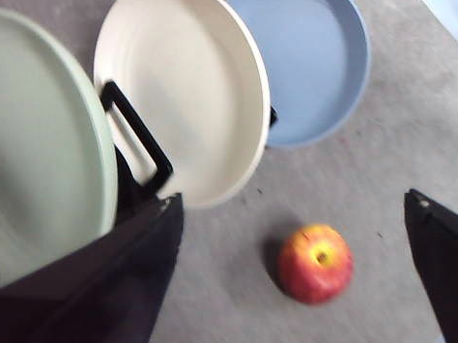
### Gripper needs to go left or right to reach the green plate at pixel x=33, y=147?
left

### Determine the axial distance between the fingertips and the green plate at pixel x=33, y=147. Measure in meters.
0.187 meters

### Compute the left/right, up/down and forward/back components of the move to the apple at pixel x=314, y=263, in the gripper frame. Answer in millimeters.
right 18 millimeters, down 207 millimeters, forward 231 millimeters

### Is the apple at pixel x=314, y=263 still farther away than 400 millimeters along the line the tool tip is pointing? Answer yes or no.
no

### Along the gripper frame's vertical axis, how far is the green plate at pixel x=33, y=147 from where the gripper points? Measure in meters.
down 0.065 meters

